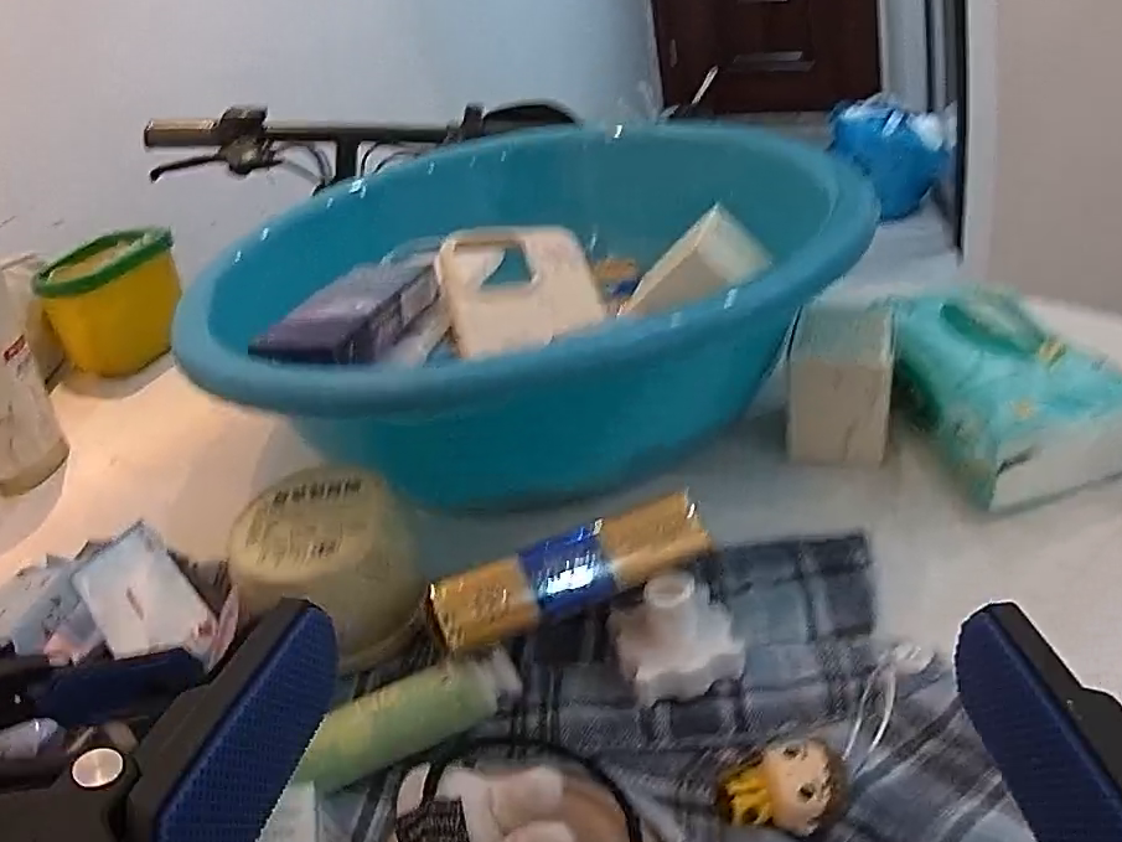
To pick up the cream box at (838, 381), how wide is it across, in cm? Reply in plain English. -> The cream box at (838, 381) is approximately 4.3 cm in width.
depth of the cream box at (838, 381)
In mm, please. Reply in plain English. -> Relative to the camera, the cream box at (838, 381) sits at a depth of 301 mm.
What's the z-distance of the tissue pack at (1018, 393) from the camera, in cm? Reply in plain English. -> From the viewpoint of this photo, the tissue pack at (1018, 393) is 27.2 cm away.
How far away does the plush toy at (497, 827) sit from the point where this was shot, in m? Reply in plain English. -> The distance between the lens and the plush toy at (497, 827) is 0.156 m.
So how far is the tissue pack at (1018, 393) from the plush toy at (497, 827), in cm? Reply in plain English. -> A string stretched from the tissue pack at (1018, 393) to the plush toy at (497, 827) would measure 23.7 cm.
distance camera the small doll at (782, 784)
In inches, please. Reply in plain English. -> The range from the camera to the small doll at (782, 784) is 6.9 in.
